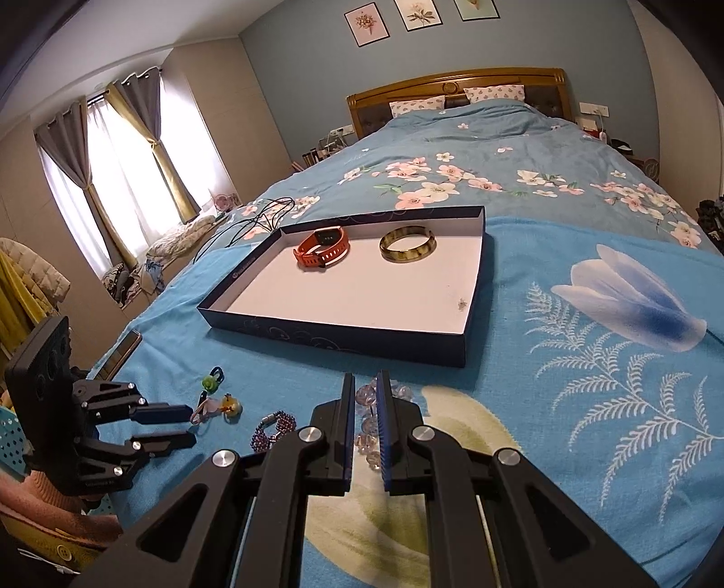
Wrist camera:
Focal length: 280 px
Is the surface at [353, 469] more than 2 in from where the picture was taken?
Yes
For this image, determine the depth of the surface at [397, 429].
About 3.3 in
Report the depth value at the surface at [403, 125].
About 62.4 in
